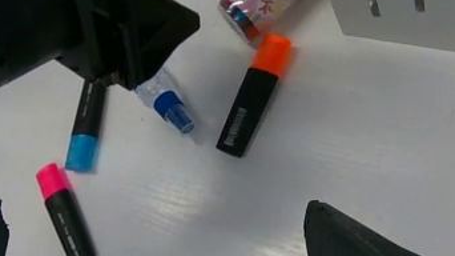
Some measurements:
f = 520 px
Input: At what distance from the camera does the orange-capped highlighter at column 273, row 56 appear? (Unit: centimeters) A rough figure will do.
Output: Looking through the camera, the orange-capped highlighter at column 273, row 56 is about 42 centimeters away.
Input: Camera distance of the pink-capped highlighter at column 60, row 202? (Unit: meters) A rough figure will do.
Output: The pink-capped highlighter at column 60, row 202 lies at roughly 0.48 meters from the camera.
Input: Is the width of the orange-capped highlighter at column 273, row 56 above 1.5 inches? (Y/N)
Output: N
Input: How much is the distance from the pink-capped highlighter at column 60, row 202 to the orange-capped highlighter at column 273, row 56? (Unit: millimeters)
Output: From the pink-capped highlighter at column 60, row 202 to the orange-capped highlighter at column 273, row 56 it is 229 millimeters.
